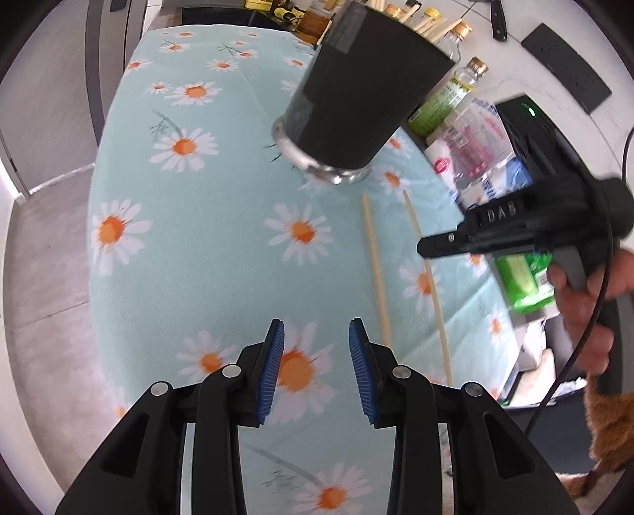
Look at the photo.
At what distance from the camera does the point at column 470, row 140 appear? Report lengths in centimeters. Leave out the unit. 28.4
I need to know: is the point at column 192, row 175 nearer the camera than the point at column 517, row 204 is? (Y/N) N
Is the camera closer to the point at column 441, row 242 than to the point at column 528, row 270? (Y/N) Y
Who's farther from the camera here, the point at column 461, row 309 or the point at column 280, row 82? point at column 280, row 82
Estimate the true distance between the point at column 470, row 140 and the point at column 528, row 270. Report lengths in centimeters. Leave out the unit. 22.5
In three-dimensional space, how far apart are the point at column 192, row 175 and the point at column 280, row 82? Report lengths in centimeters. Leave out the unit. 22.7
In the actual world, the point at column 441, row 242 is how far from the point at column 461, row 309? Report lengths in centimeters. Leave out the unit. 11.4
